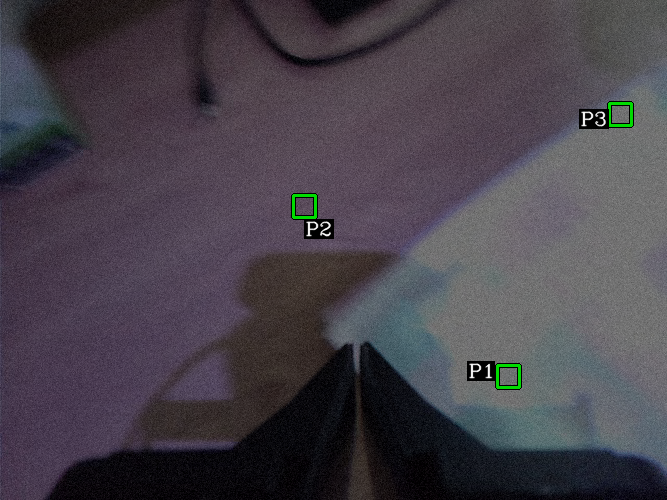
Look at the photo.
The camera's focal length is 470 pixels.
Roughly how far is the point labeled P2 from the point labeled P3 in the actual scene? 17.1 cm.
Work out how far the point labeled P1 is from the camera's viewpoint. 20.6 cm.
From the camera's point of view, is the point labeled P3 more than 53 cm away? No.
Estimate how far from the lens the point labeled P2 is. 25.0 cm.
